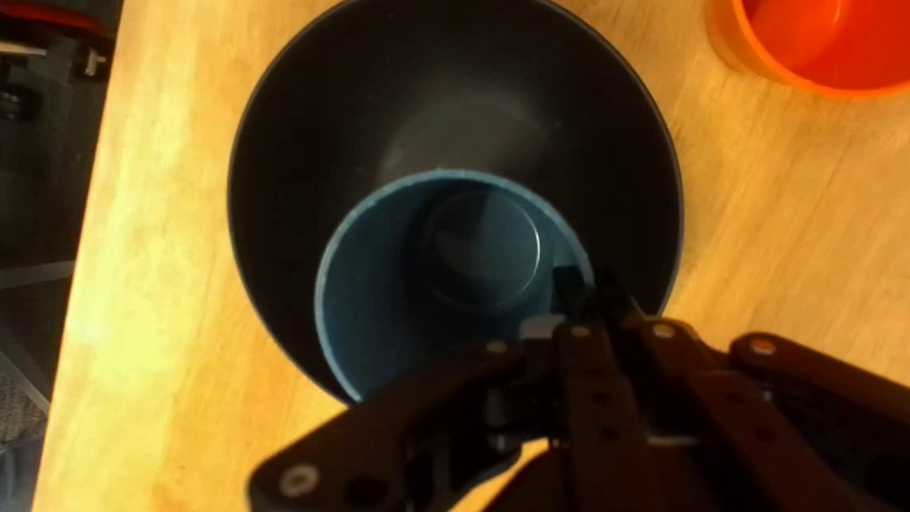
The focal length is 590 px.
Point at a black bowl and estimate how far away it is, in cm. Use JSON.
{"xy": [446, 74], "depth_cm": 26.0}
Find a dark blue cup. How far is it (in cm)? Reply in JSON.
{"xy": [446, 248], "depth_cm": 23.1}
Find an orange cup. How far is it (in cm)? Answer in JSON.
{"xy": [847, 21], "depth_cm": 23.8}
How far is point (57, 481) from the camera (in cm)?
35.8
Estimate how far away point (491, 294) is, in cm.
23.7
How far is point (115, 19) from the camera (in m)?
1.057
